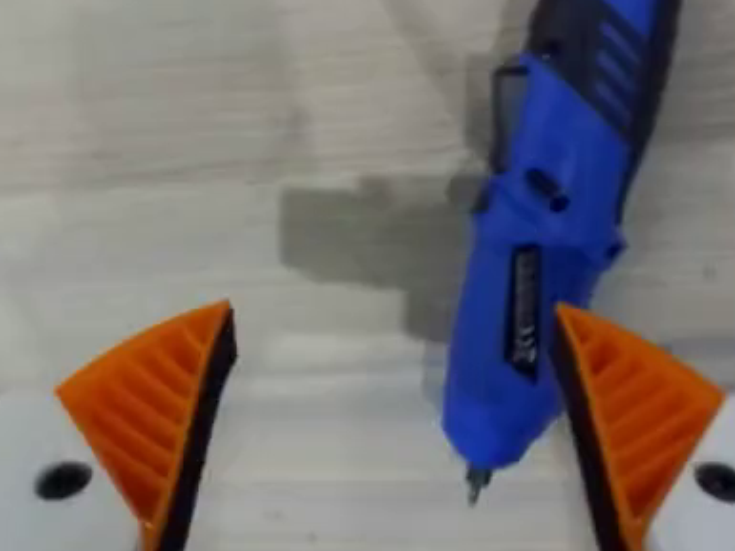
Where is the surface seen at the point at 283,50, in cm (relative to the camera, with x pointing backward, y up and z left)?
(-26.4, 8.5, 3.1)

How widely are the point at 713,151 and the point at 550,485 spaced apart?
0.534ft

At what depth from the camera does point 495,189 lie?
238 mm

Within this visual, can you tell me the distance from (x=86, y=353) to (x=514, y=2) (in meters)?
0.244

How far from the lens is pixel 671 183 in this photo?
26.1cm

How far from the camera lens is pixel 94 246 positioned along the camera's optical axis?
0.310 m

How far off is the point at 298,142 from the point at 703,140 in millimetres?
151

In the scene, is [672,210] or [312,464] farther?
[312,464]

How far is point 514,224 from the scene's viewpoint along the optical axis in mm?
235

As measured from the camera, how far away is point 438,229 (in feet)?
0.925

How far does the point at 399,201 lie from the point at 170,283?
0.110 metres

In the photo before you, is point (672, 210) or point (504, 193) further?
point (672, 210)

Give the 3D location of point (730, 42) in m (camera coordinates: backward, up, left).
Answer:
(-0.240, 0.080, -0.124)

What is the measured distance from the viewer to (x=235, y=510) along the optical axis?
14.00 inches

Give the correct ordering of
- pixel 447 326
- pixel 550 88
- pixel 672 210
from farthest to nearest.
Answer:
1. pixel 447 326
2. pixel 672 210
3. pixel 550 88

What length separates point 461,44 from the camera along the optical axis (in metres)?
0.254

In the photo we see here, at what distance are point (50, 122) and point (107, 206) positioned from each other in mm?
40

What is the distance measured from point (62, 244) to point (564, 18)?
22.8cm

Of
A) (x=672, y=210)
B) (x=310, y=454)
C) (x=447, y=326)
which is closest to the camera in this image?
(x=672, y=210)

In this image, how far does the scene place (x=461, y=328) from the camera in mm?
259

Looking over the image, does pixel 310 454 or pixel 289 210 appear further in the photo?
pixel 310 454

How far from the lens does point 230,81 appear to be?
10.72 inches

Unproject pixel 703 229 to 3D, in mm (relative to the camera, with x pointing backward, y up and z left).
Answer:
(-266, 17, -128)
